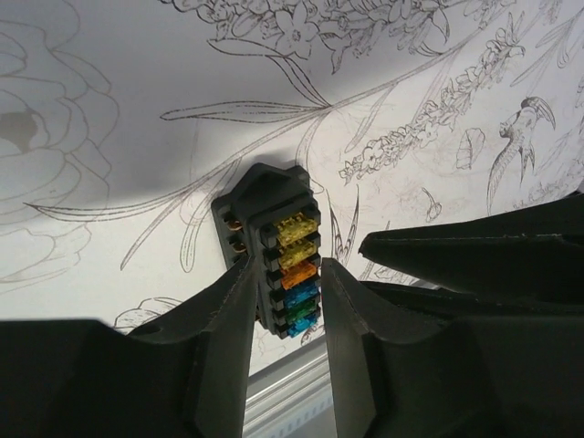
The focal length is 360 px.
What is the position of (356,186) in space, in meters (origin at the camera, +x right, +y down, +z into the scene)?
(0.040, -0.021, 0.227)

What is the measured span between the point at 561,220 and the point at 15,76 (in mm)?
169

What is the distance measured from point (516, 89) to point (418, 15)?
0.147 meters

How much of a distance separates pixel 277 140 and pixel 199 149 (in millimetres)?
39

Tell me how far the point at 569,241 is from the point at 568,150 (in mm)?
424

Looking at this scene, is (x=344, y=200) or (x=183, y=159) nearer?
(x=183, y=159)

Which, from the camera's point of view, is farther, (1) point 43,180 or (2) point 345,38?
(2) point 345,38

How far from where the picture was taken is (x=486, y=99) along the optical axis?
259 mm

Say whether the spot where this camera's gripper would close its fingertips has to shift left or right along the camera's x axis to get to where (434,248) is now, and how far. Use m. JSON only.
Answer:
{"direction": "right", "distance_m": 0.058}

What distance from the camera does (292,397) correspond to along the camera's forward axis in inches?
13.91

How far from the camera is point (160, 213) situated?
157 millimetres

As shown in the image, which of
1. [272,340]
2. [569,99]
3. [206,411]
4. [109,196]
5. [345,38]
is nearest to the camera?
[206,411]

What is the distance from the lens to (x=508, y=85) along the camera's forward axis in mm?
266

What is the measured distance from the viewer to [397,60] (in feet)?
0.615

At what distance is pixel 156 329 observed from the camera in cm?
7.3

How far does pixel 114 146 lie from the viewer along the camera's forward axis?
0.131 metres

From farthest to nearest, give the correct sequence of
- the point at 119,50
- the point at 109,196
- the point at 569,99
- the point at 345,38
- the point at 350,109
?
the point at 569,99
the point at 350,109
the point at 345,38
the point at 109,196
the point at 119,50

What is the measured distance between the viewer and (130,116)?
0.128 meters

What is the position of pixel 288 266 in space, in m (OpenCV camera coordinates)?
(-0.002, 0.022, 0.173)

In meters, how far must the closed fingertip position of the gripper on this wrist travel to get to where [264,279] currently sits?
0.033

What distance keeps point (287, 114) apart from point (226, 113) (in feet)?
0.103

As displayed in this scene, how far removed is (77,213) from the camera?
136 millimetres

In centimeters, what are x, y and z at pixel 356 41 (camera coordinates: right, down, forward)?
(3.0, -8.3, 16.6)

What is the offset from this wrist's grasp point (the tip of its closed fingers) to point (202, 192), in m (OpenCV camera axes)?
(-0.035, -0.031, 0.014)

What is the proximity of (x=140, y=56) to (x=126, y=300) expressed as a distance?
0.113 meters

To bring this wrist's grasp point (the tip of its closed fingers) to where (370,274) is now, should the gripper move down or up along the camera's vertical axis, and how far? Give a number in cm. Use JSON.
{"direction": "down", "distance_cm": 2.8}
